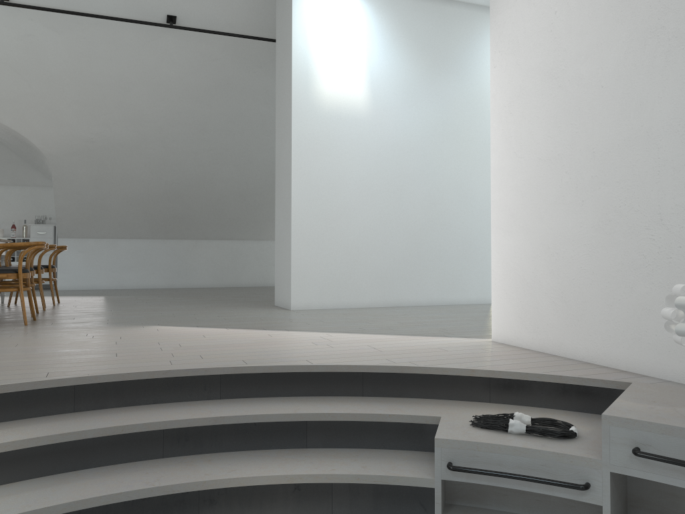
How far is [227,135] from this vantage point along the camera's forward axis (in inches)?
368

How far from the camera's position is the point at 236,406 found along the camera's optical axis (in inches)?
120

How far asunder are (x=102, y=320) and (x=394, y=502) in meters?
3.89

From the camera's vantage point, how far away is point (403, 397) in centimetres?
325

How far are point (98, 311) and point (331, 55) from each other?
12.7 feet

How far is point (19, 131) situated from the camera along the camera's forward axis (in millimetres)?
8443

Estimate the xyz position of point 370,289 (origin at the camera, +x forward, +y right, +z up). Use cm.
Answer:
(696, 33, -59)

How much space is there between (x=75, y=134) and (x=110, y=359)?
6245mm

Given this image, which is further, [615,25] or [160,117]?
[160,117]

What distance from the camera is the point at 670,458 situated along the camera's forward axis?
2066 millimetres

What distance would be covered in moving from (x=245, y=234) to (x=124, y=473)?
353 inches

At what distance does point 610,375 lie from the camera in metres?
3.00

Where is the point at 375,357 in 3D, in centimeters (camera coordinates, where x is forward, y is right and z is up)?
(352, 20, -70)

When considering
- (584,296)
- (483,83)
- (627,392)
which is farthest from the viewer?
(483,83)

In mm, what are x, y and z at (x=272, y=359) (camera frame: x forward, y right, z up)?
(3447, -406, -700)

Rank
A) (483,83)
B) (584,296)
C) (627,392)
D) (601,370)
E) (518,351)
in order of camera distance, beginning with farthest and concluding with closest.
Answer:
(483,83) > (518,351) > (584,296) > (601,370) > (627,392)

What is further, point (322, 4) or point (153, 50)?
point (153, 50)

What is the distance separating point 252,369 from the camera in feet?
10.6

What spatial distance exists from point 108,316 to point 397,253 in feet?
10.8

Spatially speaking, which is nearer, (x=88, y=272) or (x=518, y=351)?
(x=518, y=351)

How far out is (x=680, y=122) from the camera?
9.32 ft

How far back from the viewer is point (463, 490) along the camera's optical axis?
2674 mm

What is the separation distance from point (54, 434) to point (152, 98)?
673cm
